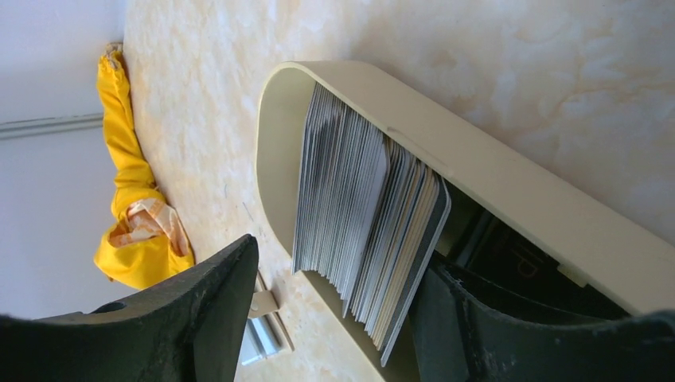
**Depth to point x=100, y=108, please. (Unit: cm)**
90 cm.

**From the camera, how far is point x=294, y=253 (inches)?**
7 in.

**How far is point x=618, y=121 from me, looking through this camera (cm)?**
10 cm.

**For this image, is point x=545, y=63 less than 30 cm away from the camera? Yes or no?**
Yes.

